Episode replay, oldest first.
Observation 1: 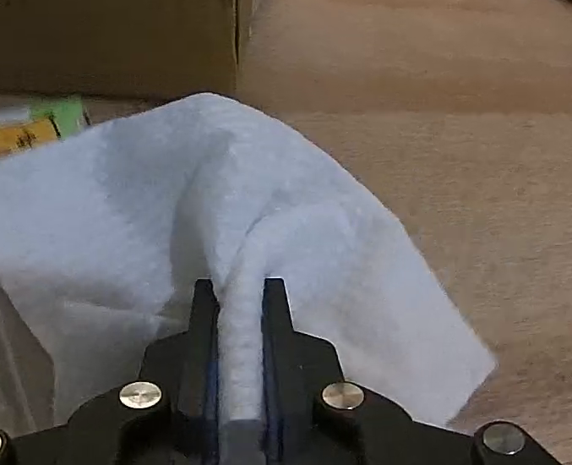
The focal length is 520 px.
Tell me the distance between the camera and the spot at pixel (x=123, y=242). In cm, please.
12.5 cm.
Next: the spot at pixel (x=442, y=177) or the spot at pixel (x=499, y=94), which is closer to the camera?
The spot at pixel (x=442, y=177) is closest.
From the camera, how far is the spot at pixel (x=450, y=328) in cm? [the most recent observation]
Estimated at 13.2 cm.
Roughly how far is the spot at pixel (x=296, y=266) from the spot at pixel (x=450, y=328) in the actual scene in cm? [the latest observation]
4.5 cm or so.
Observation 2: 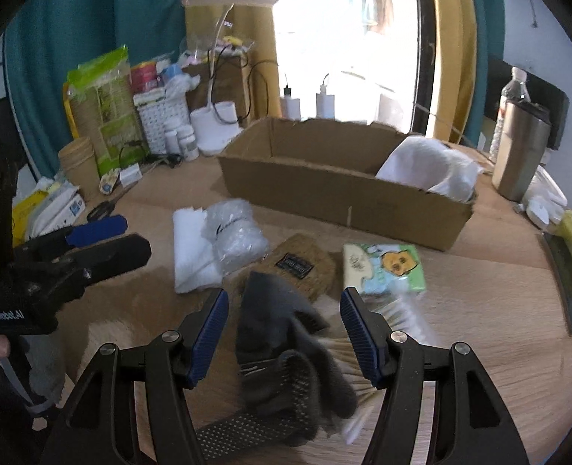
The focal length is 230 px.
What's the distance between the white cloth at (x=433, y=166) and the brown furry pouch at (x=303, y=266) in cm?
Straight line: 15.9 cm.
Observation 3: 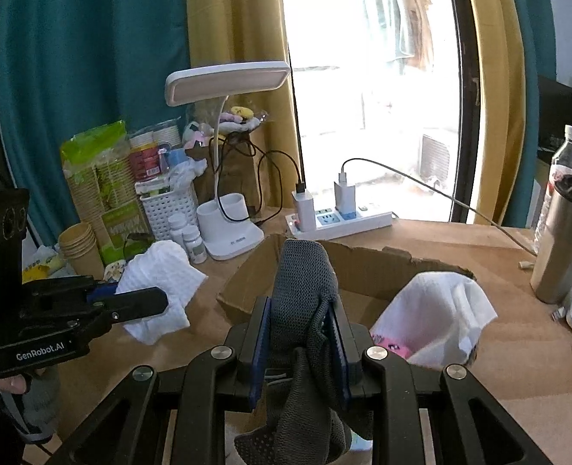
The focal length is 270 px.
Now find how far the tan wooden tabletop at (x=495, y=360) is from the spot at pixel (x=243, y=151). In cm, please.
I'd say 48.6 cm.
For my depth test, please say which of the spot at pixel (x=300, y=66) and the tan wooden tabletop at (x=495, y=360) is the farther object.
Farther: the spot at pixel (x=300, y=66)
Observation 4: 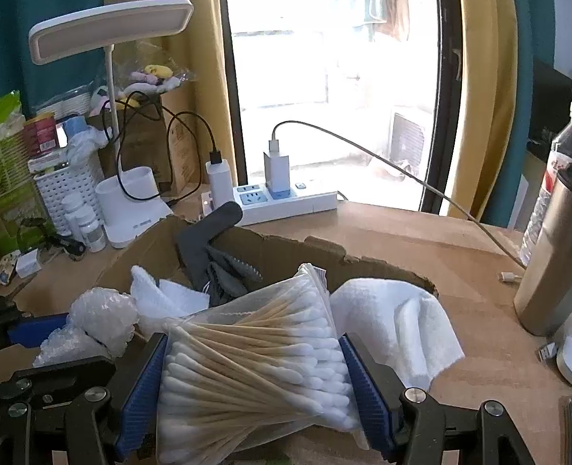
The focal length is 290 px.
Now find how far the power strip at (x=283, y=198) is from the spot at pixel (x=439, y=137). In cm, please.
My estimate is 93.4 cm.
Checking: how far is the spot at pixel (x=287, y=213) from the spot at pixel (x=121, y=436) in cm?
About 35.7 cm.
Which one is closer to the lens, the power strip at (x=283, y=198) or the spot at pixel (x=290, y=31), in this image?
The power strip at (x=283, y=198), by the look of it.
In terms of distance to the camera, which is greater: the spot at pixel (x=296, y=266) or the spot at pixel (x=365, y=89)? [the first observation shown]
The spot at pixel (x=365, y=89) is more distant.
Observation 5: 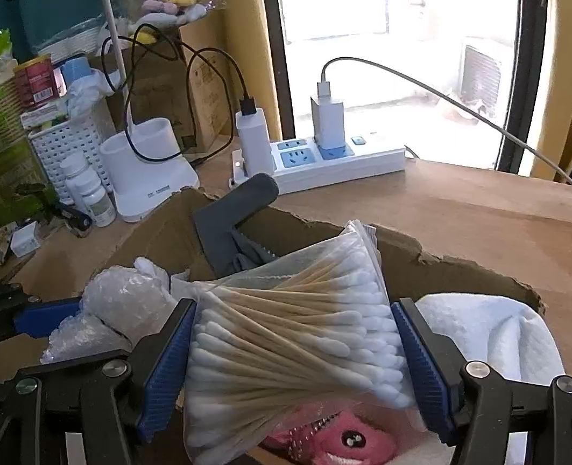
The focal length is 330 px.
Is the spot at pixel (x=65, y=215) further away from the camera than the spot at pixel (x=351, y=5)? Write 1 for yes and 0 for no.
0
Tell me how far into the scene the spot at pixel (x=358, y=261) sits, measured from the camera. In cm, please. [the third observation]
Looks like 30.4 cm.
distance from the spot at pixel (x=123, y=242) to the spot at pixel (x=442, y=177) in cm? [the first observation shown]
About 10.7 cm apart.
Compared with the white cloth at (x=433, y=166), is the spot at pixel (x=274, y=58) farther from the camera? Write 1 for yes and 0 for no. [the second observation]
1
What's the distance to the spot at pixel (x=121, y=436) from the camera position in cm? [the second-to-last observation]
Maybe 5.4 cm.
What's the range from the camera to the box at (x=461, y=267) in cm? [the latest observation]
The depth is 15.9 cm.
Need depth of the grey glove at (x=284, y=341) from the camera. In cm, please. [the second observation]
12.2 cm or so.
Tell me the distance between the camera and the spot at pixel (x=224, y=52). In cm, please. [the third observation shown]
47.7 cm, roughly.
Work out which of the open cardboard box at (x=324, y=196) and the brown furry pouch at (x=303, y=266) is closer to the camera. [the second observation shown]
That would be the brown furry pouch.
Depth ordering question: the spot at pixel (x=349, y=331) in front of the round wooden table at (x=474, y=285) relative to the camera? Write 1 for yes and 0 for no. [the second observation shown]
1
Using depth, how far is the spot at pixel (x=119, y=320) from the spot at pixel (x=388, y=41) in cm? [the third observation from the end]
176.6 cm or so.
